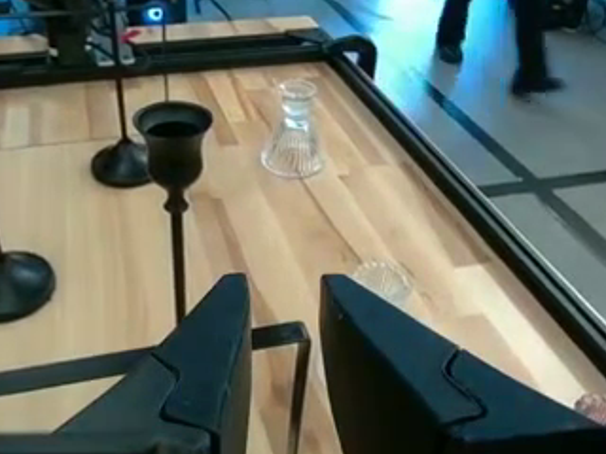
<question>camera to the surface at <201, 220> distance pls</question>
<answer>59.8 centimeters</answer>
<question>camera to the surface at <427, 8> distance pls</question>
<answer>382.1 centimeters</answer>
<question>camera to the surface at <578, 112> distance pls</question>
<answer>287.2 centimeters</answer>
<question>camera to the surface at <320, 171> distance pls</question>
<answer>68.4 centimeters</answer>
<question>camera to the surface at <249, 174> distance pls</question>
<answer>66.5 centimeters</answer>
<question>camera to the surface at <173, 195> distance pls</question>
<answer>26.1 centimeters</answer>
